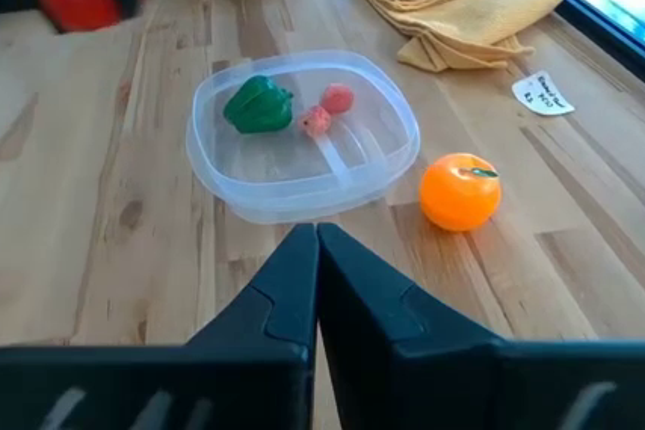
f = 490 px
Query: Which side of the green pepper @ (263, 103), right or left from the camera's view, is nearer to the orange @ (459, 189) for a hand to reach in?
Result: right
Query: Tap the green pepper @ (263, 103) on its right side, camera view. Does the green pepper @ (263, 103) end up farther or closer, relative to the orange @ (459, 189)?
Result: farther
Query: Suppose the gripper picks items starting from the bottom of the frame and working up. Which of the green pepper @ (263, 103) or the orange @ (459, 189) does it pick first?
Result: the orange
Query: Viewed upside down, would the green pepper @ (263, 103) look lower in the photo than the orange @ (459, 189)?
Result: yes
